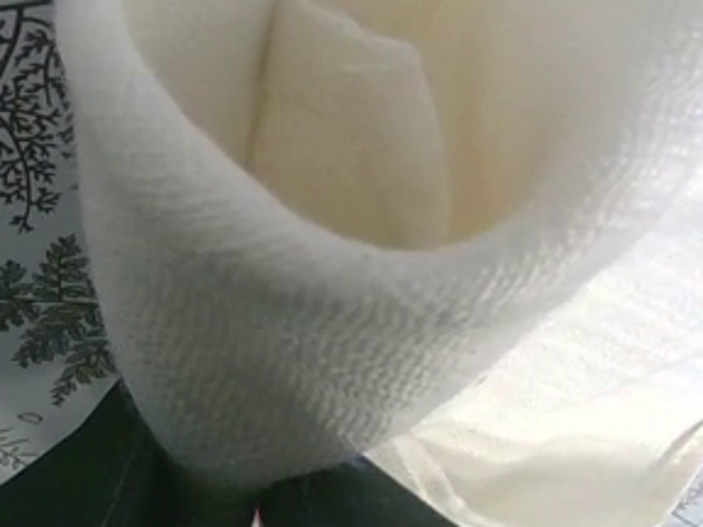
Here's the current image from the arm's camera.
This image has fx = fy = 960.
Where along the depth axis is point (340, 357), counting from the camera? Roughly 96 mm.
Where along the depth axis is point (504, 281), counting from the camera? Roughly 96 mm.
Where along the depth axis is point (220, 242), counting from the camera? Roughly 85 mm.
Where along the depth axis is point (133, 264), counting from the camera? Roughly 91 mm.
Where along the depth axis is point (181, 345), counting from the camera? Roughly 97 mm.
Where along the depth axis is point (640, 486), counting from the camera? Roughly 291 mm.
